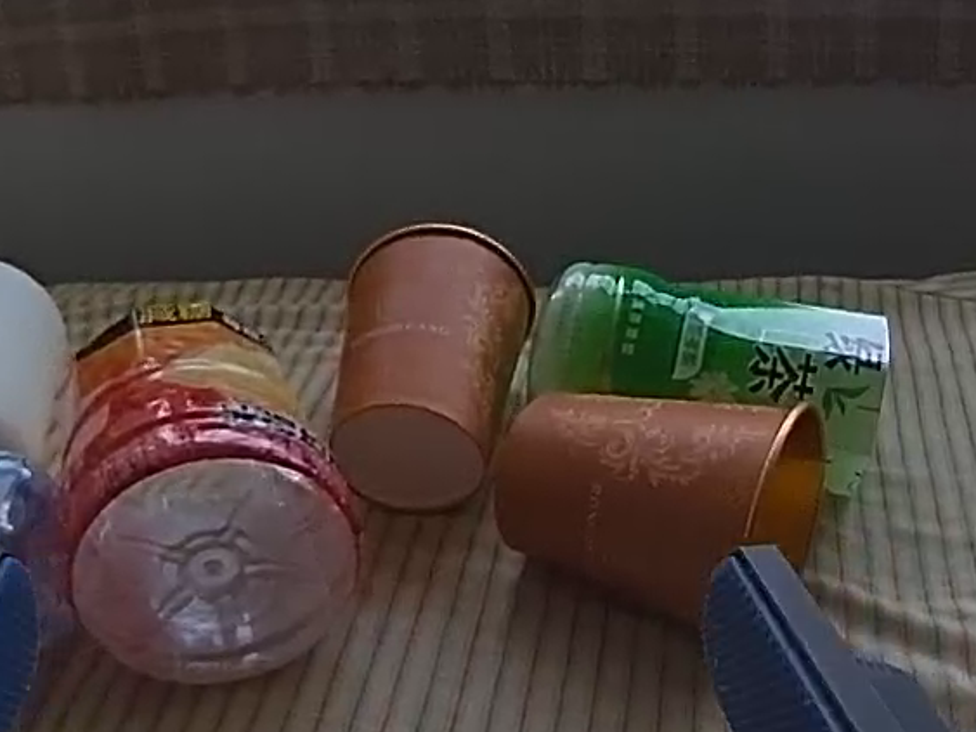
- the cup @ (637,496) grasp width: 5.7 centimetres
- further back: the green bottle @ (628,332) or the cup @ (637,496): the green bottle
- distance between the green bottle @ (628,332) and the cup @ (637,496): 7.3 centimetres
